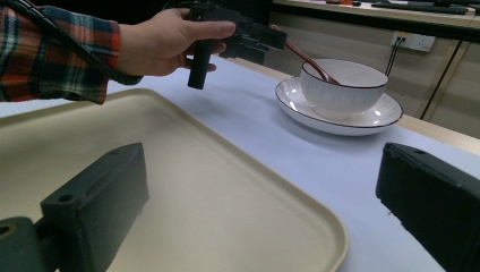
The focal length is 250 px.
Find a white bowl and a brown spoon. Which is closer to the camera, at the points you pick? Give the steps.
White bowl: pixel (342, 100), depth ~ 30.9 cm
Brown spoon: pixel (315, 66), depth ~ 37.2 cm
Compare the depths: 30.9 < 37.2
Answer: white bowl
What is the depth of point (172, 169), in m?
0.258
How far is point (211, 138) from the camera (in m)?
0.303
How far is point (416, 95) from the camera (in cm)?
130.5
